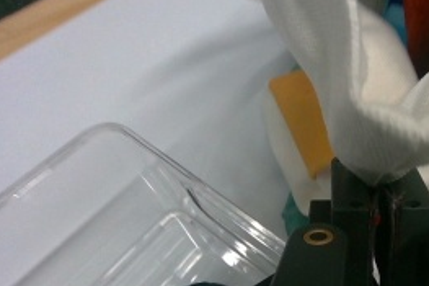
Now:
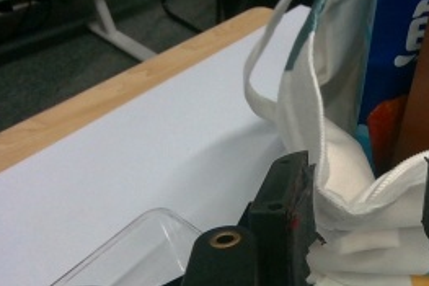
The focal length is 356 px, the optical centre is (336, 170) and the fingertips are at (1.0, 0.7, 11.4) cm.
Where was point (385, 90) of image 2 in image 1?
out of view
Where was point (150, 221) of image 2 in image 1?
[100, 144]
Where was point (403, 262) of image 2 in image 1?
out of view
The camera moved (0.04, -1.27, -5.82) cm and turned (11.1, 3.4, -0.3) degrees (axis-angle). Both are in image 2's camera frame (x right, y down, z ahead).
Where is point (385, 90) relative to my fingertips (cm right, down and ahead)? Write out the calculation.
Match in image 1: out of view, so can't triangulate
Estimated depth ≈ 22.2 cm
Right of the camera = (x − centre x) × depth ÷ focal length = (385 − 336) × 22.2 ÷ 356 = 3.1 cm
Down from the camera = (y − centre y) × depth ÷ focal length = (90 − 170) × 22.2 ÷ 356 = -5.0 cm
Offset = (right, down, depth) − fingertips = (3.1, -5.0, 22.2) − (1.0, 0.7, 11.4) = (2.1, -5.7, 10.8) cm
Between the fingers? no
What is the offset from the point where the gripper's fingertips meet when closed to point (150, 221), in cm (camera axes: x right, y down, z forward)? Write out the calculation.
Match in image 1: (100, 144)
Lens distortion: small
Corrected for the turn = (100, 144) rotated by (-11.1, -3.4, 0.3) degrees = (67, 212)
Parallax in x = 67 − 150 = -83 px
Pixels from centre = 67 − 336 = -269 px
Depth = (focal length × move right − pixels from centre × move ahead) ÷ parallax = (356 × 0.04 − (-269) × (-5.82)) ÷ (-83) = (14.24 − 1565.58) ÷ (-83) = -1551.34 ÷ (-83) = 18.7 cm
Right of the camera = (x − centre x) × depth ÷ focal length = (150 − 336) × 18.7 ÷ 356 = -9.8 cm
Down from the camera = (y − centre y) × depth ÷ focal length = (221 − 170) × 18.7 ÷ 356 = 2.7 cm
Offset = (right, down, depth) − fingertips = (-9.8, 2.7, 18.7) − (1.0, 0.7, 11.4) = (-10.8, 2.0, 7.3) cm
Between the fingers? no
